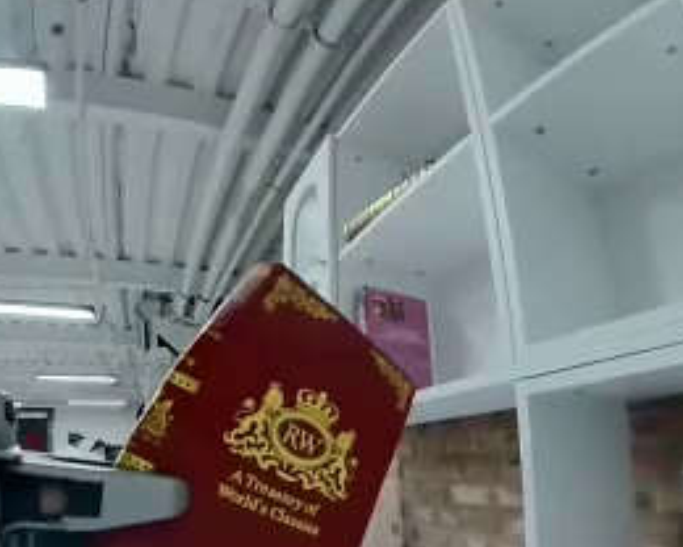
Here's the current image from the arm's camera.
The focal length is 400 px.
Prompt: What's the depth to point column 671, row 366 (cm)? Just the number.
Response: 23.6

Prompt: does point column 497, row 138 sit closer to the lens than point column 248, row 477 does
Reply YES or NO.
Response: NO.

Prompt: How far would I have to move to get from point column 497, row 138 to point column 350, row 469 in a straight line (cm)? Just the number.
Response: 42.8

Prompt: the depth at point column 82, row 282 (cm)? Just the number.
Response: 319.7

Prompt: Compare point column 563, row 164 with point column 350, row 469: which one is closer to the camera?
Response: point column 350, row 469

